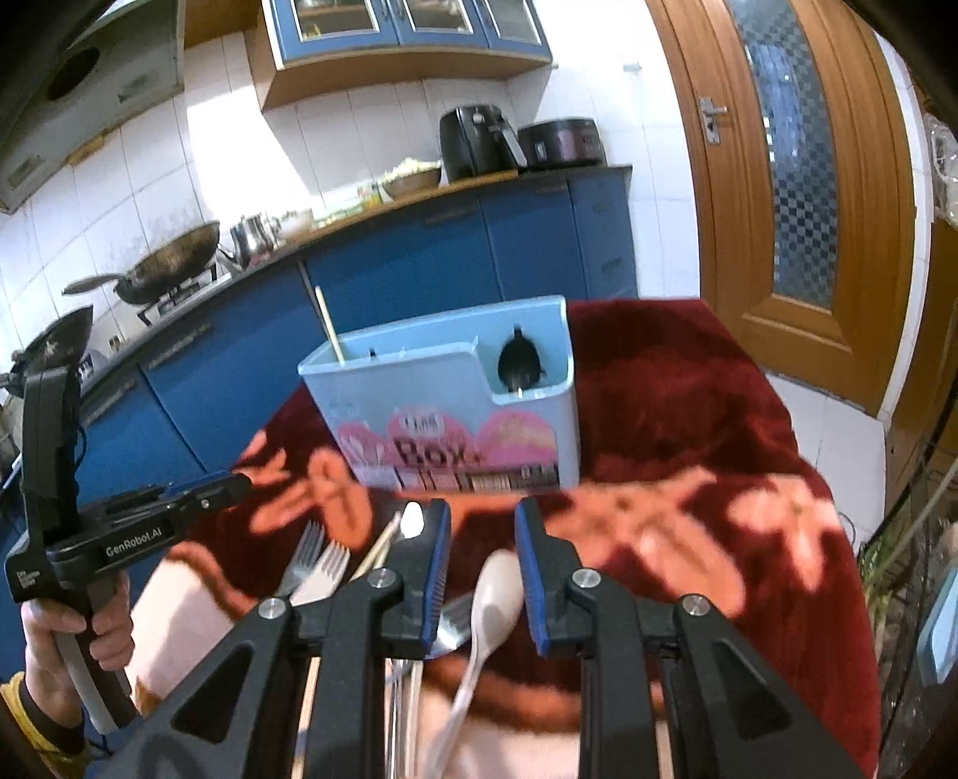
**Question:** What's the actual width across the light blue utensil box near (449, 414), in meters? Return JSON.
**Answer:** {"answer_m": 0.115}

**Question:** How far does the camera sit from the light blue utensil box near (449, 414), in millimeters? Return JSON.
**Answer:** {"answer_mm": 224}

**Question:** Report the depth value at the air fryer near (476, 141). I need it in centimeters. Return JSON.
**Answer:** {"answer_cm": 91.9}

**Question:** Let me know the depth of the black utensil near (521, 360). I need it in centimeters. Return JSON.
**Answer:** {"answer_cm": 25.0}

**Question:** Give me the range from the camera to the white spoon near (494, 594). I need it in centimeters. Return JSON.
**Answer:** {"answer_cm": 17.0}

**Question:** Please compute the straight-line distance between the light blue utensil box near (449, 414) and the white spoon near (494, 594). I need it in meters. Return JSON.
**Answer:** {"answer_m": 0.108}

